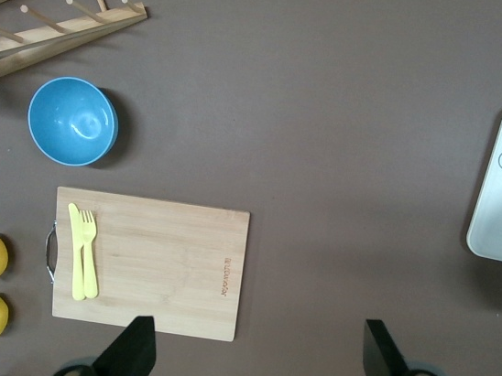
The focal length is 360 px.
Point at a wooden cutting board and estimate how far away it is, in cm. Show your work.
Position in the image: (169, 266)
Endpoints: (56, 251), (241, 277)
Span in pixels = √((241 - 56)² + (277 - 251)²) = 187 px
Real span ≈ 32.5 cm
Depth = focal length · real span / span in pixels = 360 · 32.5 / 187 = 62.6 cm
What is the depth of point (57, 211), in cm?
60.4
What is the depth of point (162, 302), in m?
0.626
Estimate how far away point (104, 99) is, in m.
0.532
